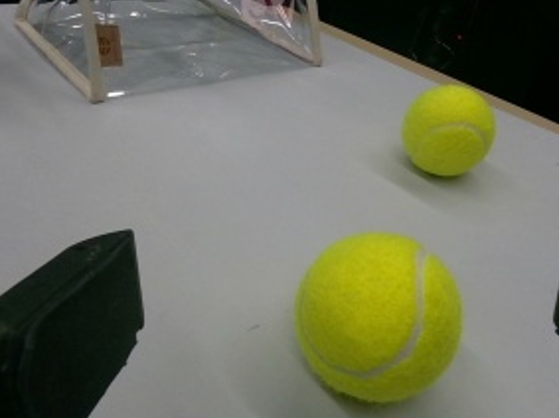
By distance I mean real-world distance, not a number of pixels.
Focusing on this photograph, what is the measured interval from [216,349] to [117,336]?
0.116 meters

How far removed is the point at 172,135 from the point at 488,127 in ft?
0.752

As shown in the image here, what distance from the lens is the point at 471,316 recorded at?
0.710ft

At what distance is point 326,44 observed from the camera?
0.555 metres

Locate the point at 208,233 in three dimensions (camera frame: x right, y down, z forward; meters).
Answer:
(-0.040, 0.014, 0.250)

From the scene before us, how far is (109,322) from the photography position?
78mm

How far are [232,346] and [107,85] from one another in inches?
11.32

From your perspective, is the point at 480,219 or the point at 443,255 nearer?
the point at 443,255

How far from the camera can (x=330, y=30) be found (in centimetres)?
67.3

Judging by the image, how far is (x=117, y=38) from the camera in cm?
35.3

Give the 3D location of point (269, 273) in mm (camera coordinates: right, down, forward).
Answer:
(-5, 34, 229)

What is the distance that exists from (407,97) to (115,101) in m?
0.281

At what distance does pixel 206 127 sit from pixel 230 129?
0.019 m

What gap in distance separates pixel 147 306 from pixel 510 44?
1.432 m

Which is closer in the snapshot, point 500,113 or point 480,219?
point 480,219

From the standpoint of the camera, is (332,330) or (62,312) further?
(332,330)

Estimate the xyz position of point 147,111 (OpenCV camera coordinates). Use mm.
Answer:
(-107, -79, 359)

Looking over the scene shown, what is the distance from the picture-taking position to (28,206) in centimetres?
25.3

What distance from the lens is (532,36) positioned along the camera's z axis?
123.1cm

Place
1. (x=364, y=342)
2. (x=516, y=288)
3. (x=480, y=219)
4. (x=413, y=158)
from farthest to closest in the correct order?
(x=413, y=158)
(x=480, y=219)
(x=516, y=288)
(x=364, y=342)

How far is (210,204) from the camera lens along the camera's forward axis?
271 mm

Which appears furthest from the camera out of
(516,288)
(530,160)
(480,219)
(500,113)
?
(500,113)

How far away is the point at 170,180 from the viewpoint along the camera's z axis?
0.940 ft
